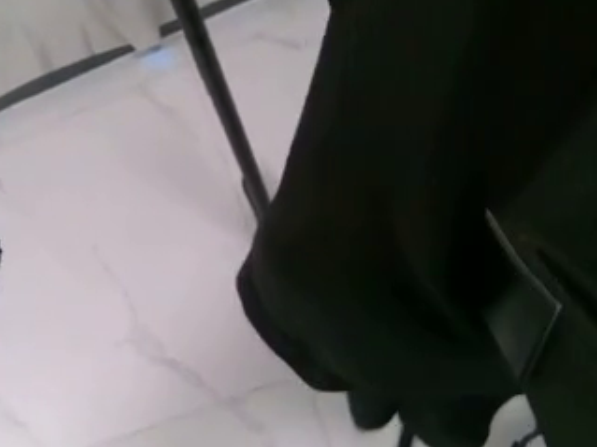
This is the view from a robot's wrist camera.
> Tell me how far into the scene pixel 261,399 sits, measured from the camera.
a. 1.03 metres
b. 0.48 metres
a
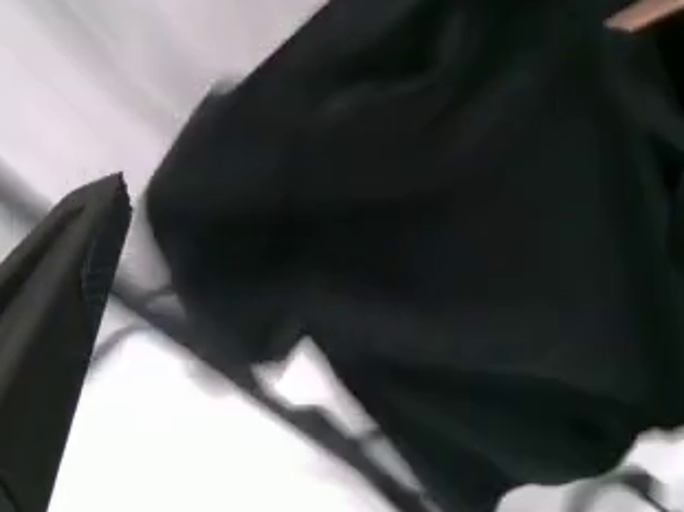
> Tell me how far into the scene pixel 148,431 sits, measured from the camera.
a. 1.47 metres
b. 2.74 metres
a
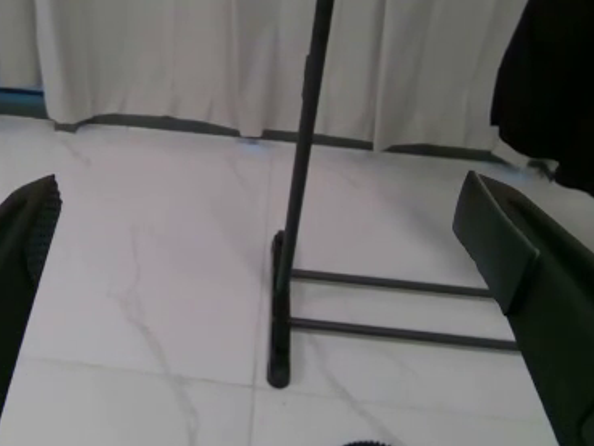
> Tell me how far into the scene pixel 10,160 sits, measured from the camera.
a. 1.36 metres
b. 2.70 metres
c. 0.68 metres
a
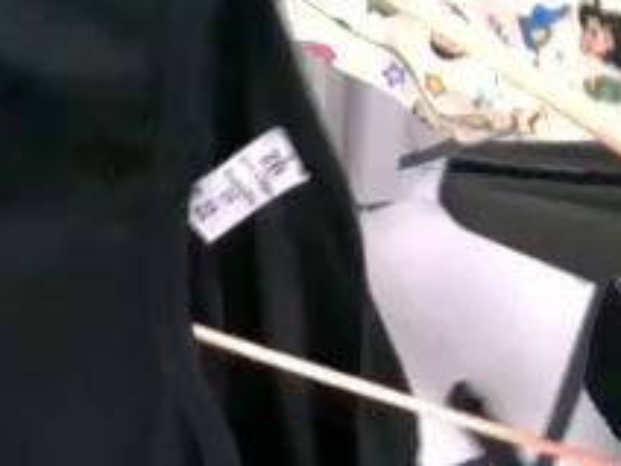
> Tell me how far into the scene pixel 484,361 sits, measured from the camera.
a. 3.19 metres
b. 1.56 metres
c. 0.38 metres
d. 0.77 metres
b
